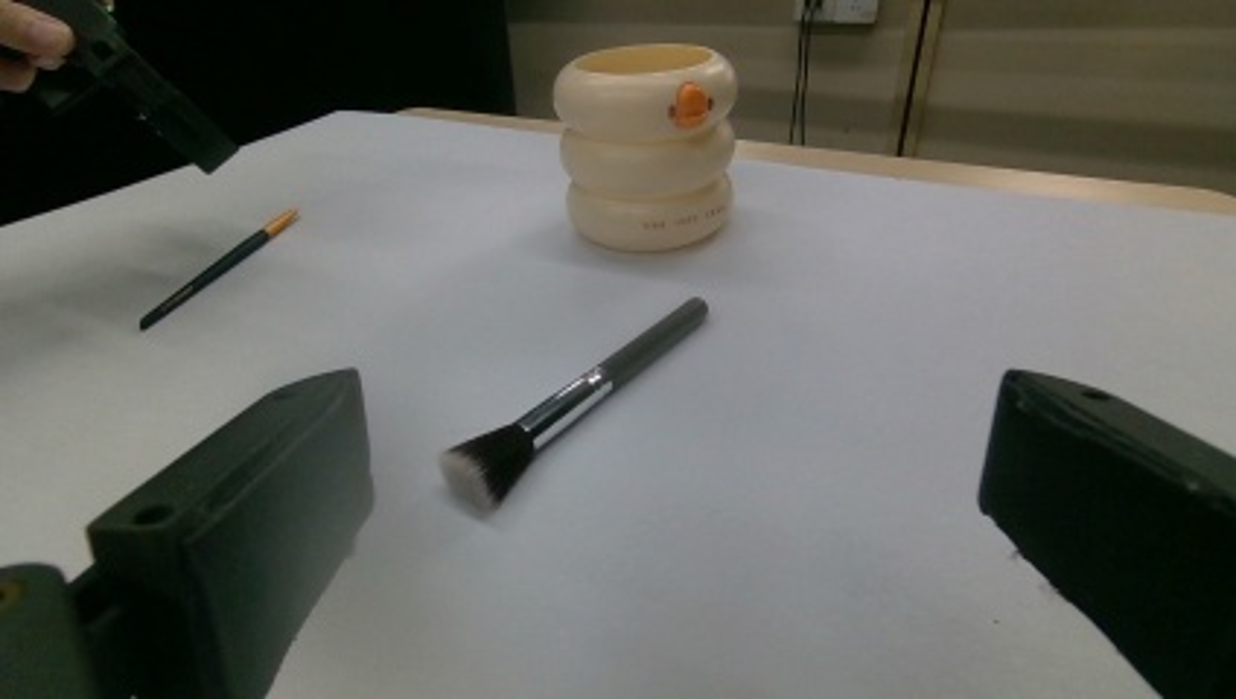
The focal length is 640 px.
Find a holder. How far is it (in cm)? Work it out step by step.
Position in the image: (648, 144)
Edge pixels: (561, 148), (733, 148)
Span in the image = 733 − 561 = 172 px
Actual span ≈ 9.6 cm
Distance = focal length × actual span ÷ span in the image = 640 × 9.6 ÷ 172 = 35.7 cm
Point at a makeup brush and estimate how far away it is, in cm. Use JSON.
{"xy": [584, 400], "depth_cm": 25.5}
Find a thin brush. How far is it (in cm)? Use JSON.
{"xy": [220, 269], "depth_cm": 39.0}
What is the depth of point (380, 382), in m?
0.286
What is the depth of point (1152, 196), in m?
0.420
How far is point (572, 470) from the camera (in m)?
0.234
